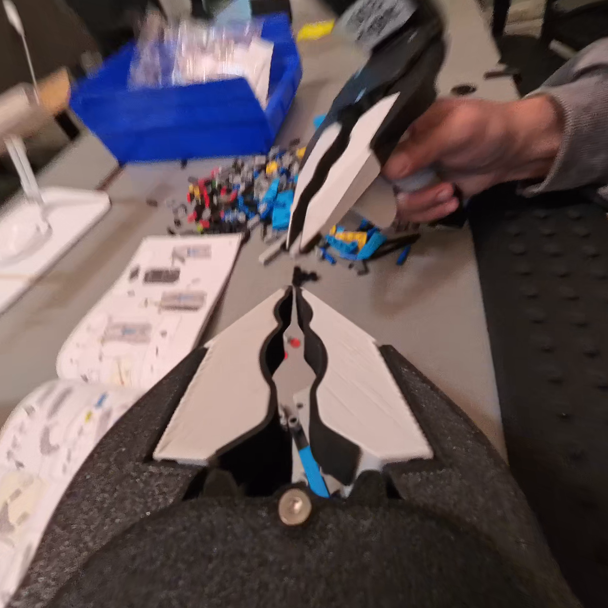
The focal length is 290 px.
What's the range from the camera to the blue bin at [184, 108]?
The range from the camera to the blue bin at [184, 108] is 391 mm.

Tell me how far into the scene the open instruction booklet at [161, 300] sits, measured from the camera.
The open instruction booklet at [161, 300] appears at a camera distance of 285 mm.

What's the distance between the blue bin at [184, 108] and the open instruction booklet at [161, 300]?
The real-world distance between the blue bin at [184, 108] and the open instruction booklet at [161, 300] is approximately 273 mm.

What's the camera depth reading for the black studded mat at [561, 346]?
The camera depth at the black studded mat at [561, 346] is 192 mm.

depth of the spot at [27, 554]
The spot at [27, 554] sits 177 mm from the camera.

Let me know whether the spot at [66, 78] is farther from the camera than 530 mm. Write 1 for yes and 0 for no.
0

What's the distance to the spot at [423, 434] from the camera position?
The photo places the spot at [423, 434] at a depth of 67 mm.

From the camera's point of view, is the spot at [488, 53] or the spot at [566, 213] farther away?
Comparing the spot at [566, 213] with the spot at [488, 53], the object at greater depth is the spot at [488, 53].

